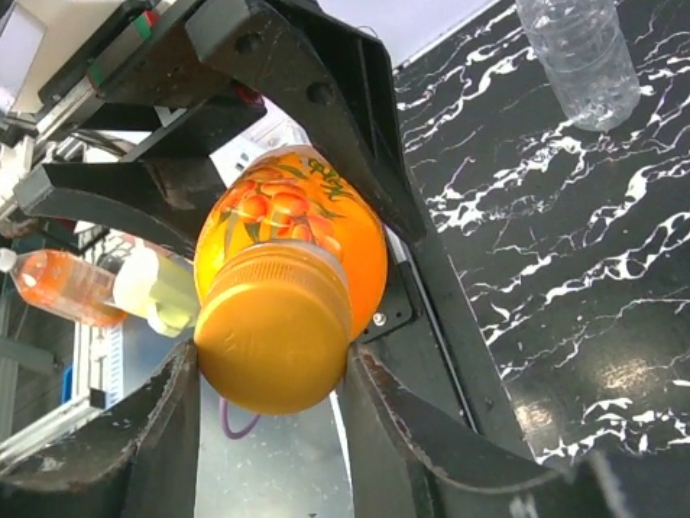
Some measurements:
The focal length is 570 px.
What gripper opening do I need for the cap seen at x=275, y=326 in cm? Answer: 3.8 cm
